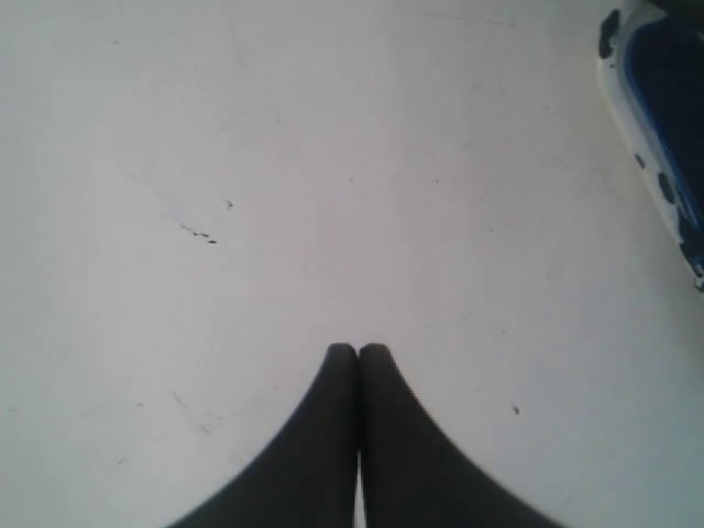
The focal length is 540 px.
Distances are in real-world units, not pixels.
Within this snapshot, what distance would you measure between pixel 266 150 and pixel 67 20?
0.265ft

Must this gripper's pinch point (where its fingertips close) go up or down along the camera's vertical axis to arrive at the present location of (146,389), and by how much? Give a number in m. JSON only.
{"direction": "down", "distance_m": 0.028}

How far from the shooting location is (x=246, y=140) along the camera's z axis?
0.204 metres

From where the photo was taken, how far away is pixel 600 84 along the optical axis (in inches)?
8.30

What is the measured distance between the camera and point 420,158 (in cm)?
21.1

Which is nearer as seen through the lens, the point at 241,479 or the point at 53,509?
the point at 241,479

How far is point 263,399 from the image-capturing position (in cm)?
22.2

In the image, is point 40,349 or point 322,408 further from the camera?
point 40,349

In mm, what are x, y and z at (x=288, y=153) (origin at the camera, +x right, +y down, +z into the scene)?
(-24, -33, 207)

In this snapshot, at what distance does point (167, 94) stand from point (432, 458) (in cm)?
16.9

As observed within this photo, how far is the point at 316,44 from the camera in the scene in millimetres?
200

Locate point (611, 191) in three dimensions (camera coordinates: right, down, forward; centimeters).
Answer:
(10.5, -1.9, 22.0)

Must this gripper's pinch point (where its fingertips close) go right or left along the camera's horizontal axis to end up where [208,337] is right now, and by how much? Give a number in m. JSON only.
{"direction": "left", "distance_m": 0.058}

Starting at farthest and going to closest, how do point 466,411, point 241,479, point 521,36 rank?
point 466,411
point 521,36
point 241,479

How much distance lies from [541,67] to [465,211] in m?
0.062

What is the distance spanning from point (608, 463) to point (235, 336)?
173mm

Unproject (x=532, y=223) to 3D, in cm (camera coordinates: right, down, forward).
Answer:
(7.4, -0.6, 22.0)

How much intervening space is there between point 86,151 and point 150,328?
7.1 centimetres

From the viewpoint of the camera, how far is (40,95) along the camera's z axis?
196 mm

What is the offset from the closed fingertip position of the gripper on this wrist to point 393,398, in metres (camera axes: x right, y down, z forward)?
(0.005, -0.005, -0.029)

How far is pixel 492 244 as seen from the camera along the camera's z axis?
8.65 inches

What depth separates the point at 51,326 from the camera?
0.211 m

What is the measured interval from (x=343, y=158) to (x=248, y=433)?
0.389 feet

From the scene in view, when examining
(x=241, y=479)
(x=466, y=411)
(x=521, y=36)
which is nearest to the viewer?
(x=241, y=479)

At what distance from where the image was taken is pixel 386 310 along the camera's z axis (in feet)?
0.724

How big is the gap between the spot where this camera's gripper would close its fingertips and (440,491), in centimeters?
5.4

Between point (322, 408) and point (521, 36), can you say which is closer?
point (322, 408)
